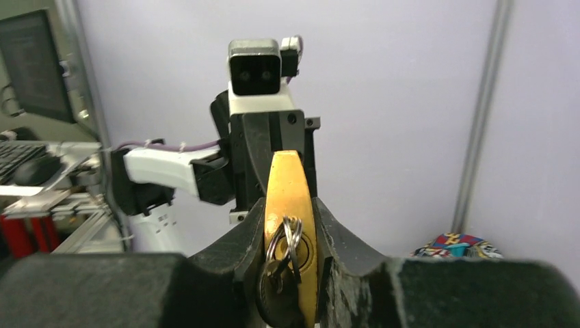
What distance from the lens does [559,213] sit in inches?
24.74

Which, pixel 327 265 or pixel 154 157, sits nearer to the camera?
pixel 327 265

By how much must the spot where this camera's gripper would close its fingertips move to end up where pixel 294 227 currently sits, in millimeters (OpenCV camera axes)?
(1, 1, -53)

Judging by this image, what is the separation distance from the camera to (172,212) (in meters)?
0.557

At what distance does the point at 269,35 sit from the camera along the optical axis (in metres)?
0.709

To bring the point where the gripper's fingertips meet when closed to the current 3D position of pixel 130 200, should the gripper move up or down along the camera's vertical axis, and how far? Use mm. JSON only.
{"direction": "down", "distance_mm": 37}

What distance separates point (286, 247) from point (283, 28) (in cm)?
71.3

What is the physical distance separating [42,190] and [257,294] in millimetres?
700

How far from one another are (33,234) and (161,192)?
259.5 cm

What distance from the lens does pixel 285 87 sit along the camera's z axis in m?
0.268

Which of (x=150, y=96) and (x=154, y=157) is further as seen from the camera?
(x=150, y=96)

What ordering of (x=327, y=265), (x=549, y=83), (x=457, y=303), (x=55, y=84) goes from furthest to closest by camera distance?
(x=549, y=83) → (x=55, y=84) → (x=327, y=265) → (x=457, y=303)

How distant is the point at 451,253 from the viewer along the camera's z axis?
0.792 metres

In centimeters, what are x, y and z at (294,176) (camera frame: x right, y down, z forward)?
(0.1, 0.3, 10.9)

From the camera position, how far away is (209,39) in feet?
2.296

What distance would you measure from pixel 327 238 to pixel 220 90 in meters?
0.710

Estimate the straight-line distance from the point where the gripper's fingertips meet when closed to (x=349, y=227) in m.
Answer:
0.815

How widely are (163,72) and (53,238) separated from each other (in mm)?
2329

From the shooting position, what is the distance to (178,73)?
2.360 ft

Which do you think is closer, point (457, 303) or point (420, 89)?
point (457, 303)

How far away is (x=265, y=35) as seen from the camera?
709 mm

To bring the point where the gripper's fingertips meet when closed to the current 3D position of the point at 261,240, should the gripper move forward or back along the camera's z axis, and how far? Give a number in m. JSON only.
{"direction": "back", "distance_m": 0.054}

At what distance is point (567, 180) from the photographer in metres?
0.610

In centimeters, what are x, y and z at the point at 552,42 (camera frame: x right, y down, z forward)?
(55.3, -26.7, 62.3)

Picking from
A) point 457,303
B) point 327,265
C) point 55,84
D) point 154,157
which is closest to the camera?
point 457,303

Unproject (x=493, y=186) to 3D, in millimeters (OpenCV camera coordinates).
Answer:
(553, 52, 808)

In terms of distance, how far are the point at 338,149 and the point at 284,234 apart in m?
0.753
